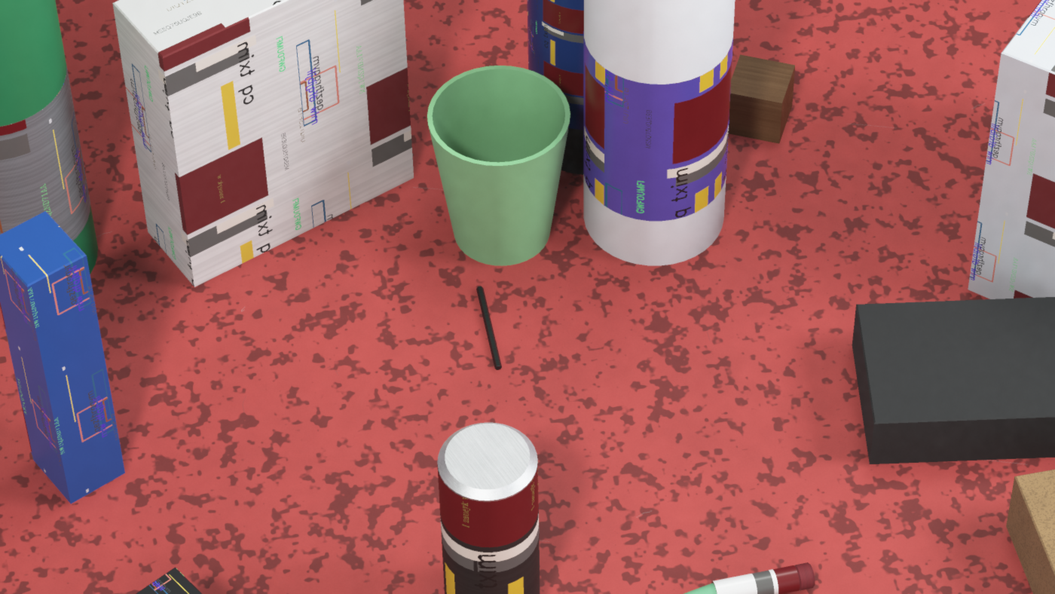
> Find the distance between the box at (58, 357) and the camera. Give it in metres. Tell me briefly.
Roughly 1.67 metres.
> The cup at (499, 130): more than 3 metres from the lens or not? (Y/N)
N.
> does pixel (65, 96) exceed 0.9 metres in distance from the camera
(Y/N)
Y.
> Along the viewing direction, how far away is pixel (77, 368) (metres)? Tell me briefly.
It's 1.68 metres away.
> Distance of pixel (790, 255) from the lens (metres)? Tell me briefly.
It's 1.88 metres away.
